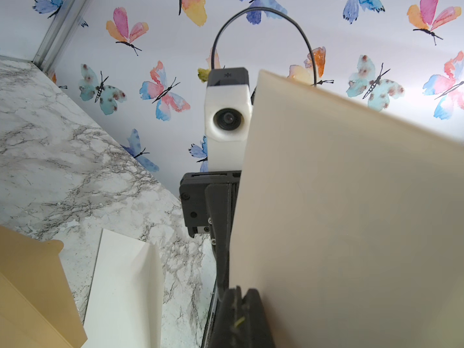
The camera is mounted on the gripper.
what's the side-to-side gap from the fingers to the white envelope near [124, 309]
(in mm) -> left by 185 mm
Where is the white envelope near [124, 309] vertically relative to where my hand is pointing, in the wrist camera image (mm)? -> down by 259 mm
